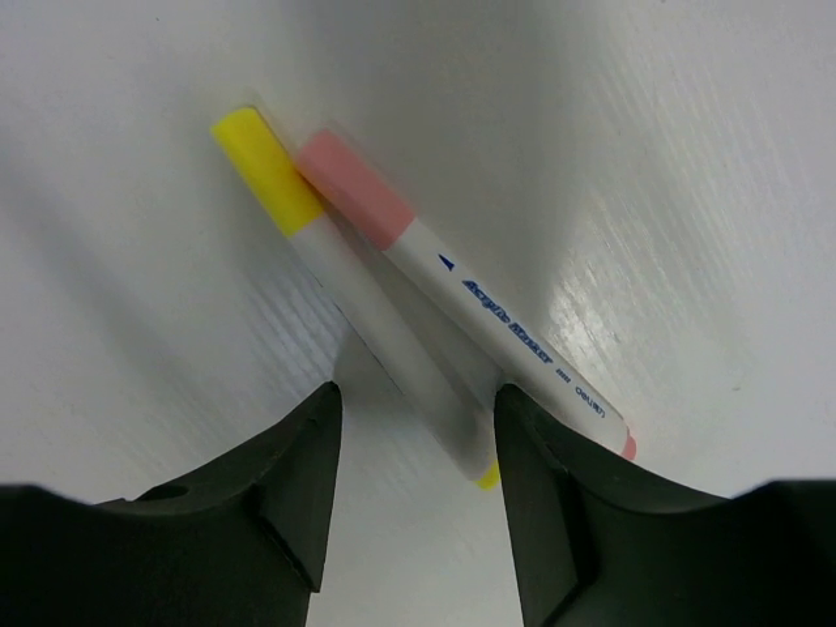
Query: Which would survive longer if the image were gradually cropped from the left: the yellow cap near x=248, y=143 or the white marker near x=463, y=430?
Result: The white marker.
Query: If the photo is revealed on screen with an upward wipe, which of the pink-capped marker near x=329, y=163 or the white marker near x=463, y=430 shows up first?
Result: The white marker.
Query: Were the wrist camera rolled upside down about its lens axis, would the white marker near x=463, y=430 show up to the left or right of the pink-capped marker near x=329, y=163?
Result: Left.
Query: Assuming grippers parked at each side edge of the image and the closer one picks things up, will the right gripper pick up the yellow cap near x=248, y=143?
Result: No.
